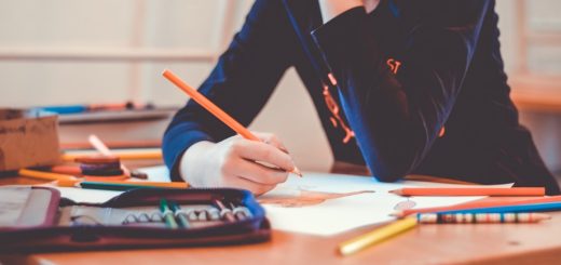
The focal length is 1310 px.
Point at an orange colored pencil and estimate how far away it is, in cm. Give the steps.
Position in the image: (470, 191)
Edge pixels: (390, 191), (545, 191)
Size in pixels = 545 - 390 = 155 px
Actual size ≈ 17.0 cm
Depth = focal length × actual size / size in pixels = 1310 × 17.0 / 155 = 143.7 cm
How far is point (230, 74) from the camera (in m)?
1.856
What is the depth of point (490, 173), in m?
1.765
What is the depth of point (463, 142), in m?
1.792
